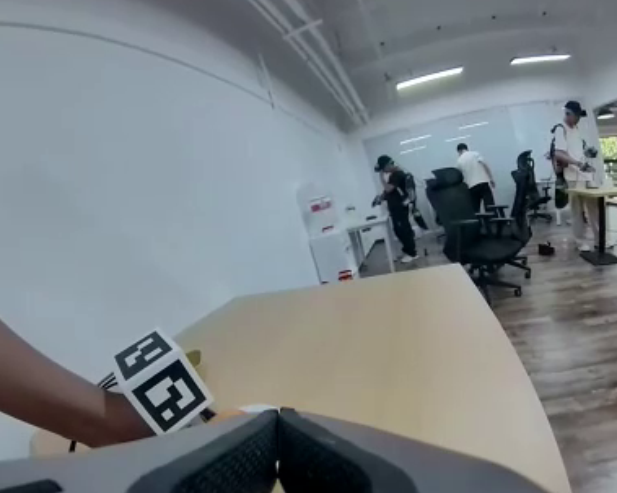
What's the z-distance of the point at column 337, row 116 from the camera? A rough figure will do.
about 4812 millimeters
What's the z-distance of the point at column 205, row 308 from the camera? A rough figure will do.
about 987 millimeters
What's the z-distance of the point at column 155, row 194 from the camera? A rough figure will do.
about 883 millimeters
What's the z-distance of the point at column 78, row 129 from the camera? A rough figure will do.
about 619 millimeters
